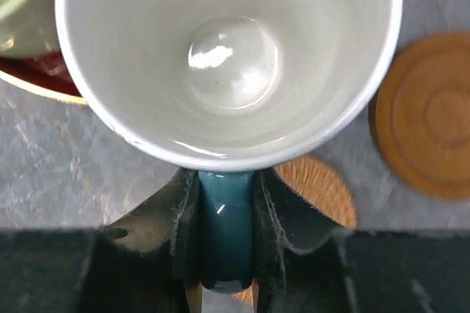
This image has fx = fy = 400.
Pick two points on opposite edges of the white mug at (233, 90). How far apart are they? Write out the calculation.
True size ~ 6.6 cm
Edges: (80, 90), (375, 90)
Size in pixels = 375 - 80 = 295 px
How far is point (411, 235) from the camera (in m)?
0.034
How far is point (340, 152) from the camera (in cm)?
25.9
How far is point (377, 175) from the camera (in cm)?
26.1
